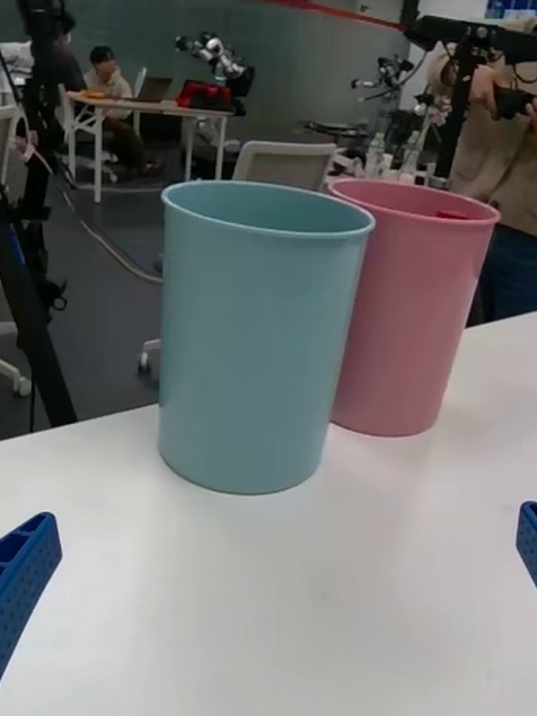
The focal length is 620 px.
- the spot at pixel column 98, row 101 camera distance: 158.8 in.
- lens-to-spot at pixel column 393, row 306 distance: 20.2 in.
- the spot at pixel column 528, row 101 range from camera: 45.8 in.
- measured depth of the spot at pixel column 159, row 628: 13.9 in.
